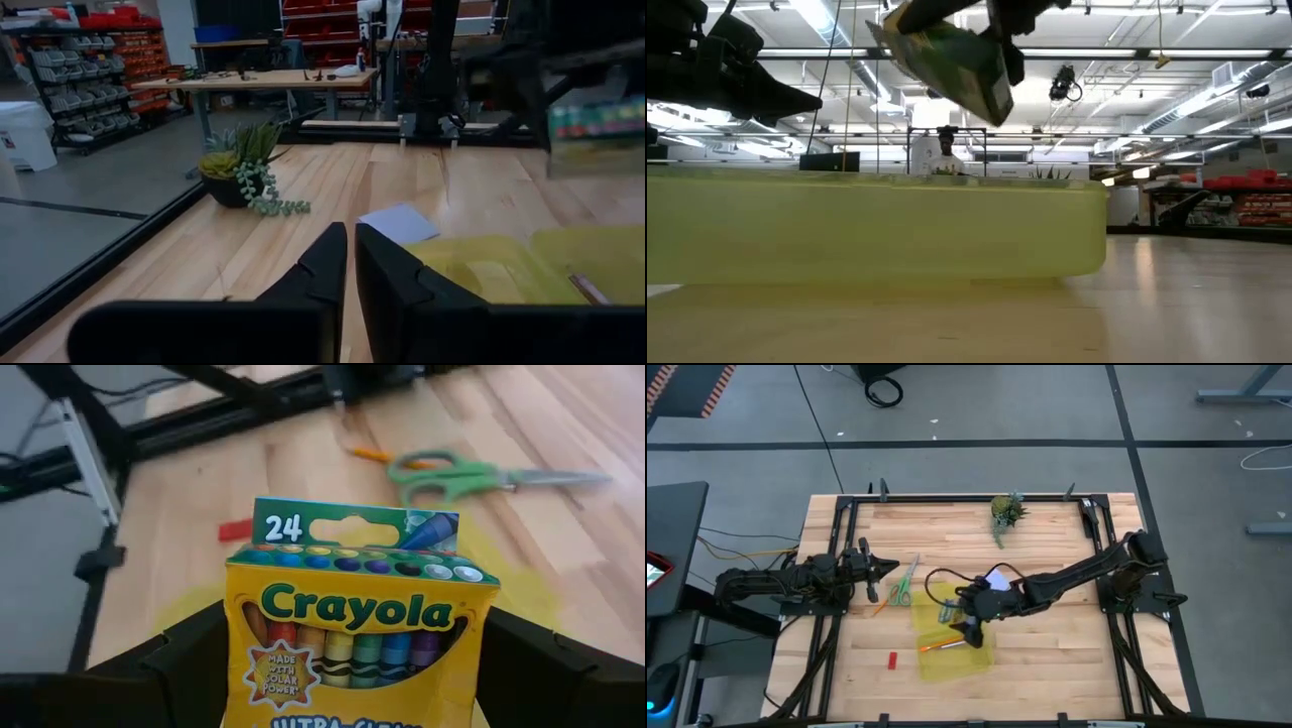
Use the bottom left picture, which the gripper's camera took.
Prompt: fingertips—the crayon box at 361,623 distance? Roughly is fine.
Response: Something like 2 cm.

